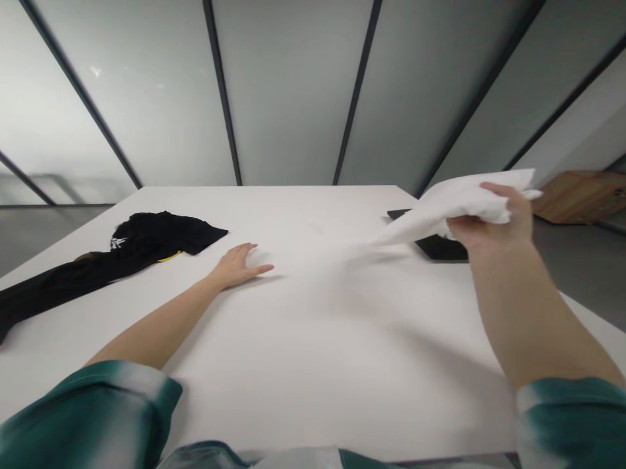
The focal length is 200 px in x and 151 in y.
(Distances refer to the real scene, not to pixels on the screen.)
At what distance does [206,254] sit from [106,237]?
14.05 inches

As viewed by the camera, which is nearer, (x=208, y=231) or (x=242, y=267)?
(x=242, y=267)

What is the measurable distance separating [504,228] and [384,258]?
285mm

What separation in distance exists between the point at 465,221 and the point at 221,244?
1.725ft

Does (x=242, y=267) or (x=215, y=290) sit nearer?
(x=215, y=290)

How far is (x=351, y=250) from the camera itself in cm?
58.2

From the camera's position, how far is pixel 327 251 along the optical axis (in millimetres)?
567

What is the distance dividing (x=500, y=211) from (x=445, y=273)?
1.038 feet

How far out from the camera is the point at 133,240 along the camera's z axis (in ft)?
1.586

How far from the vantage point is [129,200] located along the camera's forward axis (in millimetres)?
696

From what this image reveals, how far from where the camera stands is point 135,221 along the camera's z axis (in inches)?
22.17

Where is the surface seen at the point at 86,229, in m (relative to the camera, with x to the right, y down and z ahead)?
(-0.732, -0.021, 0.565)

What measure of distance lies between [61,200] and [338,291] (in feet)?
11.177

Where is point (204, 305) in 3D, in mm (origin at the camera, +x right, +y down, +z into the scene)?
(-201, 174, 350)

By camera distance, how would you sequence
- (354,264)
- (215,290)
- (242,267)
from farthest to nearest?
1. (354,264)
2. (242,267)
3. (215,290)

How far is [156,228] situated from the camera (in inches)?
21.43

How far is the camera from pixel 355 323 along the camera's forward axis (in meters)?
0.371

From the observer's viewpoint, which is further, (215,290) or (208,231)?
(208,231)

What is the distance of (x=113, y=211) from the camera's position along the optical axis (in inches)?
24.87

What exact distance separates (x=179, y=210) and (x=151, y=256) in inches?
11.13

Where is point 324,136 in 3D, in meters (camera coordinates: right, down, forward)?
(0.096, -1.150, 1.837)

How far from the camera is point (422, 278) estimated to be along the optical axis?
48.6cm

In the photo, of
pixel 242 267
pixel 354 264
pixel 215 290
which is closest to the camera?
pixel 215 290
